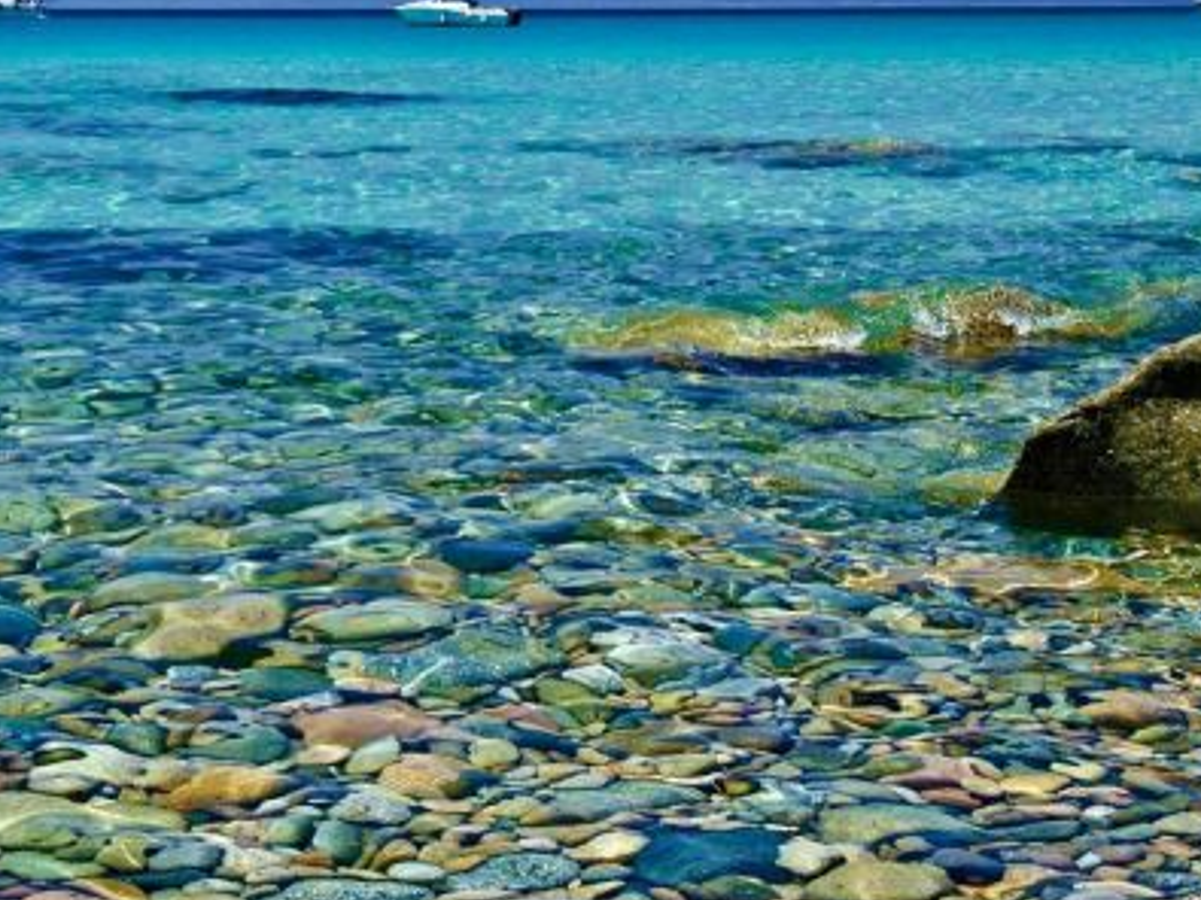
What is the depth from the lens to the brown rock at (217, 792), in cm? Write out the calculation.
Opposite edges: (161, 795), (287, 787)
Actual span across the view ≈ 37.5 cm
Span in pixels = √((287 - 161)² + (795 - 787)²) = 126 px
Focal length ≈ 2010 px
Depth = focal length × actual span / span in pixels = 2010 × 37.5 / 126 = 598.2 cm
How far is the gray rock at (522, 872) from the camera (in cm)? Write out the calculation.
Opposite edges: (451, 878), (577, 878)
Actual span across the view ≈ 33.9 cm
Span in pixels = 577 - 451 = 126 px
Depth = focal length × actual span / span in pixels = 2010 × 33.9 / 126 = 540.8 cm
